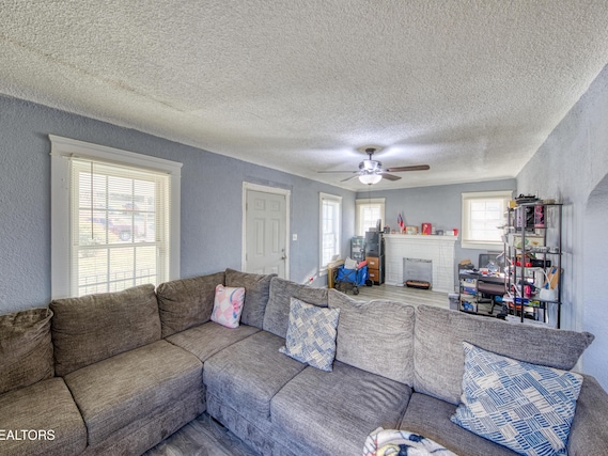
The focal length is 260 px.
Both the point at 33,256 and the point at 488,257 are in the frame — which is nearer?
the point at 33,256

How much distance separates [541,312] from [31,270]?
189 inches

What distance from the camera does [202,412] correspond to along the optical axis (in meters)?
2.02

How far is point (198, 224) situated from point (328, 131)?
1.83m

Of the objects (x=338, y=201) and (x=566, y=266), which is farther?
(x=338, y=201)

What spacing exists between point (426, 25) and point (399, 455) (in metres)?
1.87

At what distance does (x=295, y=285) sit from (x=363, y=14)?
1.97 metres

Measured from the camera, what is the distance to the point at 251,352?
2013 mm

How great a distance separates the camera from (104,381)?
65.4 inches

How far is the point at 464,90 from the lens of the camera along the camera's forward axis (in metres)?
1.79

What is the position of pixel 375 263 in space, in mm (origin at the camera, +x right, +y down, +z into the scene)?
(1648, 814, 5977)

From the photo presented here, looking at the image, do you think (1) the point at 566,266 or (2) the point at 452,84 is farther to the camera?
(1) the point at 566,266

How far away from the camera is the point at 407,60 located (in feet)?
4.79

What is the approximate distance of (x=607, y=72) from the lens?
1.49 m

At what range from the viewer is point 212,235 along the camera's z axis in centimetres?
321

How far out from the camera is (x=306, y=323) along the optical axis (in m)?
2.01

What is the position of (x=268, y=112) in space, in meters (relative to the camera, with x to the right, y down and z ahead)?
(-0.30, -0.96, 2.14)

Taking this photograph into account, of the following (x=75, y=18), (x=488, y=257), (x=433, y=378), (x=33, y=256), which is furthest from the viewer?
(x=488, y=257)

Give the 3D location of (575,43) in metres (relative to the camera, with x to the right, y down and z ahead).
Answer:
(1.37, -0.93, 1.32)

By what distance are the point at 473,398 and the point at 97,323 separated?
252 centimetres

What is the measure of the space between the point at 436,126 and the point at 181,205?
2.75 meters

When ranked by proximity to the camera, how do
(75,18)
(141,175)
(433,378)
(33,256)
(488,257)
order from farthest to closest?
(488,257) → (141,175) → (33,256) → (433,378) → (75,18)

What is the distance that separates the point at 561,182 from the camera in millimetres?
2248
